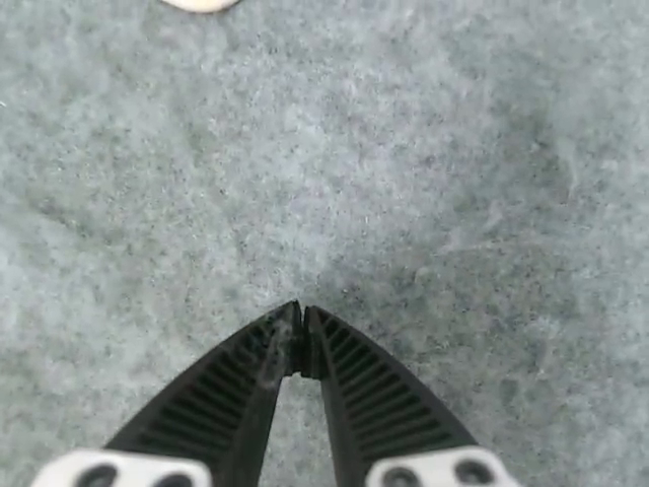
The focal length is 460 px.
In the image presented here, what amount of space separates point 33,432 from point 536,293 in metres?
0.17

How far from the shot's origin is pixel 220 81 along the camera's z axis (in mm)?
152

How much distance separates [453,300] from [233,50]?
11.1 cm

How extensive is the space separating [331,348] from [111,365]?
7.4 cm

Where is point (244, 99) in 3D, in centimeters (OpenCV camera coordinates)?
(-3.0, -4.8, 15.3)

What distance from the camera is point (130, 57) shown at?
0.15 meters

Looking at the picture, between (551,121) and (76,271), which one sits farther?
(551,121)

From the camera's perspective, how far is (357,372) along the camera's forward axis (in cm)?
10.3

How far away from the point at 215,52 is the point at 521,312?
13.4 cm

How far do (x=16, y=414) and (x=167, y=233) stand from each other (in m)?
0.07

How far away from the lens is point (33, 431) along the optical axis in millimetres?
137

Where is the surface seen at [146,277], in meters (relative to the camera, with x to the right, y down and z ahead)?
(-0.059, 0.011, 0.144)

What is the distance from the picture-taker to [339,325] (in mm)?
121

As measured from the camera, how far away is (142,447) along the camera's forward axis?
7.8cm

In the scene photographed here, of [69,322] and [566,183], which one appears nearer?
[69,322]

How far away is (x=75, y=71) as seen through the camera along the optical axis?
0.482 ft

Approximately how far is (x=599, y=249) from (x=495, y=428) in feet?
0.23

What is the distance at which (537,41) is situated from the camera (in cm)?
16.4

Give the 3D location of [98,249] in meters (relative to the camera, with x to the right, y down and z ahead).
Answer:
(-0.073, 0.002, 0.143)

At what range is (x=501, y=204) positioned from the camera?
158mm
